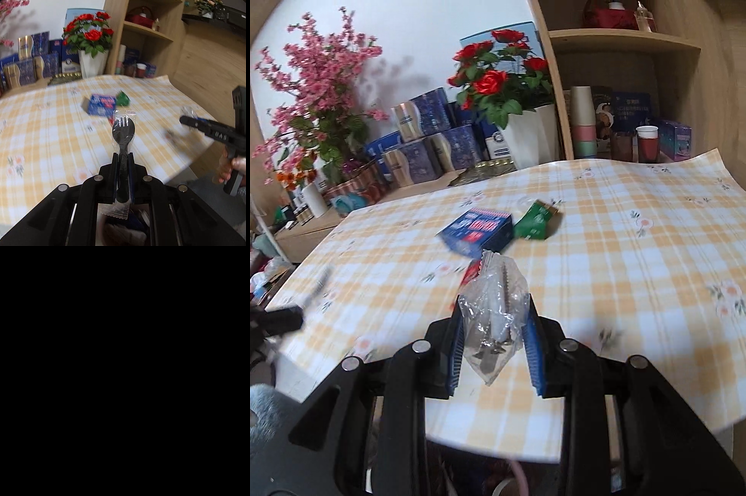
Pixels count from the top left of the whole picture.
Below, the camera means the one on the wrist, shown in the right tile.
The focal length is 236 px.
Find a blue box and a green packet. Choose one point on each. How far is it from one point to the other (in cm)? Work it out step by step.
Blue box: at (479, 230), depth ~ 34.3 cm
Green packet: at (535, 221), depth ~ 34.6 cm
Difference in the image plane ~ 8.4 cm
Depth difference = 34.6 - 34.3 = 0.3 cm
Distance = sqrt(difference in the image plane**2 + depth difference**2) = sqrt(8.4**2 + 0.3**2) = 8.4 cm
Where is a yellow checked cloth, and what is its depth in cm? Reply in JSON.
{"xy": [646, 286], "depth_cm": 23.2}
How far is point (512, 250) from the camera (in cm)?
35.0
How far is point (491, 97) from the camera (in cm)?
48.5
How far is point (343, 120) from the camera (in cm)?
82.9
